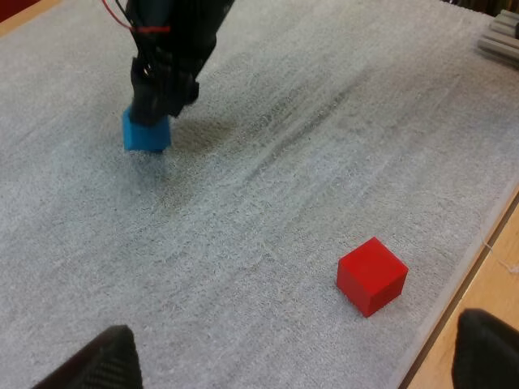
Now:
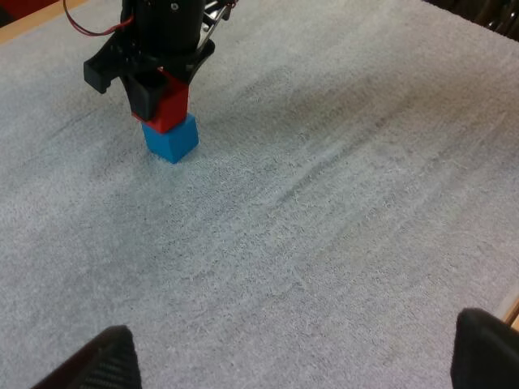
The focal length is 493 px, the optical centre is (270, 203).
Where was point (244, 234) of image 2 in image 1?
[213, 214]
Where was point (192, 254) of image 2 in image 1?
[164, 238]
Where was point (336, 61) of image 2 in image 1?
[293, 44]
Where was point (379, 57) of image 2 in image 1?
[335, 36]
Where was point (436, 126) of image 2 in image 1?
[393, 96]
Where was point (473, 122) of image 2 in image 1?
[429, 88]
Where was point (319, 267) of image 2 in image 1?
[287, 237]
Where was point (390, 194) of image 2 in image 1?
[352, 163]
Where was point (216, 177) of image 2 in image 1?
[182, 164]
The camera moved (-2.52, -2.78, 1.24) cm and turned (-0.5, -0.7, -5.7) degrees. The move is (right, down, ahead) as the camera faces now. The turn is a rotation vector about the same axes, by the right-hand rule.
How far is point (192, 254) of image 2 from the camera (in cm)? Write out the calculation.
In image 1: (164, 238)
Lens distortion: small
With the camera's turn undone = (164, 238) rotated by (0.5, 0.7, 5.7) degrees = (168, 223)
Disparity in y = 223 - 254 = -31 px
Pixels from centre = 223 - 203 = 20 px
Depth = (focal length × move down - pixels from centre × move ahead) / disparity = (493 × (-2.78) - 20 × 1.24) / (-31) = (-1370.54 - 24.8) / (-31) = -1395.34 / (-31) = 45.0 cm
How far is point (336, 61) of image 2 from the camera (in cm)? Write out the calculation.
In image 1: (293, 44)
Lens distortion: small
With the camera's turn undone = (293, 44) rotated by (0.5, 0.7, 5.7) degrees = (315, 42)
Disparity in x = 315 - 336 = -21 px
Pixels from centre = 315 - 270 = 45 px
Depth = (focal length × move right - pixels from centre × move ahead) / disparity = (493 × (-2.52) - 45 × 1.24) / (-21) = (-1242.36 - 55.8) / (-21) = -1298.16 / (-21) = 61.8 cm
